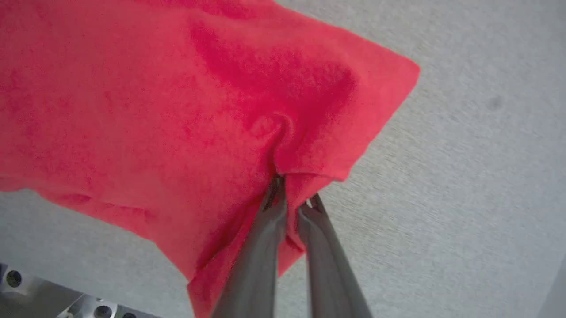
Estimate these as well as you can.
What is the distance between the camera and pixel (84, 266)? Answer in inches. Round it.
Maybe 5 inches.

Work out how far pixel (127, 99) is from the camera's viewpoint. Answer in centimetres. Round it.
Looks like 12 centimetres.

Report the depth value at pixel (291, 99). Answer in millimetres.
Somewhere near 116 millimetres.

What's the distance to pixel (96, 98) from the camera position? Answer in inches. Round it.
Looks like 5 inches.

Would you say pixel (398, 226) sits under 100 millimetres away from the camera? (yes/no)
no

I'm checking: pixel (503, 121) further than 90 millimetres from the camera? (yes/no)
yes

